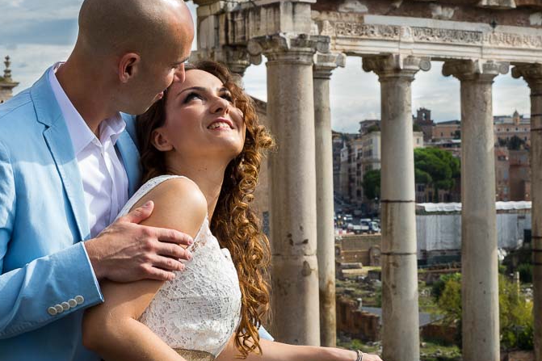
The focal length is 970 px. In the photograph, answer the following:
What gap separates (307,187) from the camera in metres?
10.5

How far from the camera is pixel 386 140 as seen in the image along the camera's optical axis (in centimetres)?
1249

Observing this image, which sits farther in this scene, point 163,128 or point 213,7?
point 213,7

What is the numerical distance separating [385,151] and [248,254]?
9464mm

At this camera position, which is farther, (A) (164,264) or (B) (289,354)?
(B) (289,354)

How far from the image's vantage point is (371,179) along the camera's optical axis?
2930 inches

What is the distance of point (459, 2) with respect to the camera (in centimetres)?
1272

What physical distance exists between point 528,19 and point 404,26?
2.23 m

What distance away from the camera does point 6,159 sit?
2511mm

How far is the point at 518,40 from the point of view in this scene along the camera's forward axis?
13.3m

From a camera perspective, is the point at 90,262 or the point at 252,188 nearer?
the point at 90,262

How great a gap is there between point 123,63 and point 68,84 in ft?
0.75

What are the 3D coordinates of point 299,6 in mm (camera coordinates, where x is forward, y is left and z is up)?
(10658, -313, 1927)

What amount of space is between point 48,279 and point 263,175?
2833cm

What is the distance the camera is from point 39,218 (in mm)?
2543

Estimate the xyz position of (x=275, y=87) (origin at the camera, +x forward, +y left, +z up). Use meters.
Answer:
(10.47, -0.05, 1.01)

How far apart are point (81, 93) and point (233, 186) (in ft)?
2.14

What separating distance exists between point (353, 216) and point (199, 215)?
253ft

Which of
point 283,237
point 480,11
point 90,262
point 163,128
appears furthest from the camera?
point 480,11

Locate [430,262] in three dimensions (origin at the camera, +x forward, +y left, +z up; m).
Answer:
(57.24, -9.31, -4.77)

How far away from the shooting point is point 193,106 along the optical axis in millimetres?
2999

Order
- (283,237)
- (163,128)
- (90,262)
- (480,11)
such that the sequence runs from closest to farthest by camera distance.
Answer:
(90,262), (163,128), (283,237), (480,11)

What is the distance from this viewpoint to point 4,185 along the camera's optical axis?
248 cm
